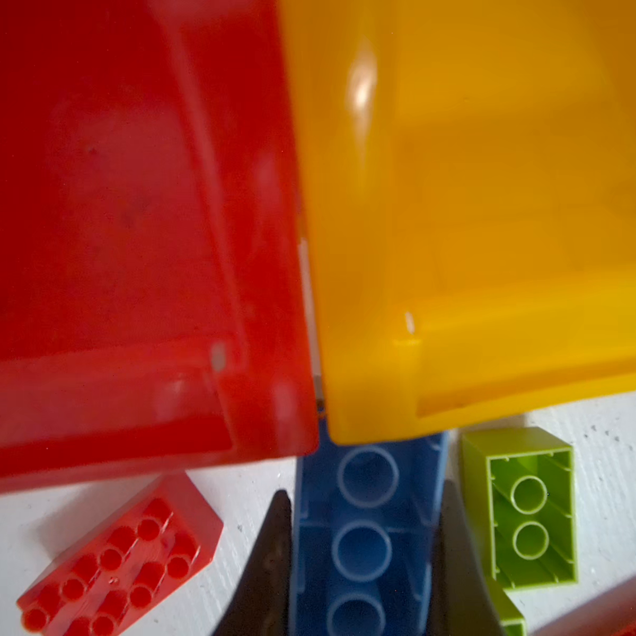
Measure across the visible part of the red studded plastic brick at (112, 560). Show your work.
True span ≈ 3.2 cm
Edge pixels: (91, 533), (150, 608)
Span in pixels = sqrt((150 - 91)^2 + (608 - 533)^2) = 95 px
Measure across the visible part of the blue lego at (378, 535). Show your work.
True span ≈ 2.9 cm
Edge pixels: (294, 526), (432, 541)
Span in pixels = sqrt((432 - 294)^2 + (541 - 526)^2) = 139 px
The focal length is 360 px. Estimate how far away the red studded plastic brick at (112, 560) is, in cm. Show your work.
Distance = focal length * true span / span in pixels = 360 * 3.2 / 95 = 12.1 cm
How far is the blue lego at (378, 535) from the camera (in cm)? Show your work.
Distance = focal length * true span / span in pixels = 360 * 2.9 / 139 = 7.5 cm
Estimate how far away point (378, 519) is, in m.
0.075
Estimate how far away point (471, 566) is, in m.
0.064
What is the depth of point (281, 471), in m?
0.146
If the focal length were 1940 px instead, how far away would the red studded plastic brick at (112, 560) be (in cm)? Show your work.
Distance = focal length * true span / span in pixels = 1940 * 3.2 / 95 = 65.3 cm
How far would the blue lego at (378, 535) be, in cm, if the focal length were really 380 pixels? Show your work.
Distance = focal length * true span / span in pixels = 380 * 2.9 / 139 = 7.9 cm
